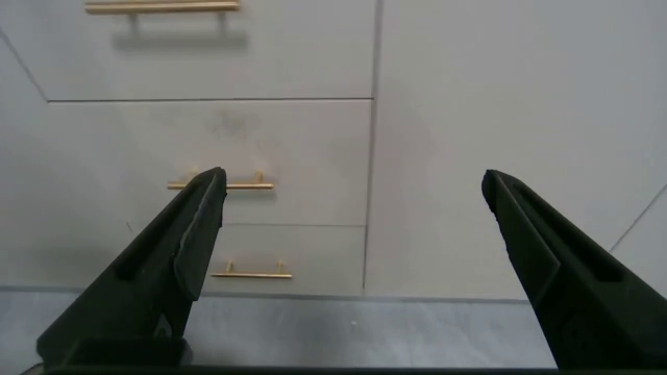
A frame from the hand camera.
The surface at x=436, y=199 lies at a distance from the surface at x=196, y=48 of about 34.6 centimetres.
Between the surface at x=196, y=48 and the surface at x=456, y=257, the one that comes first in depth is the surface at x=196, y=48.
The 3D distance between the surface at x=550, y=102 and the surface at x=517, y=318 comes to 55.3 centimetres.
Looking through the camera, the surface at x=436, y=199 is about 47.5 centimetres away.
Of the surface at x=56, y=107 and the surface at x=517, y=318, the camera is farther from the surface at x=517, y=318.
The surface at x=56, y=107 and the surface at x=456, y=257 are 59.5 centimetres apart.
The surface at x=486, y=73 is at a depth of 34.3 centimetres.
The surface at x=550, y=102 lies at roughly 36.7 centimetres from the camera.
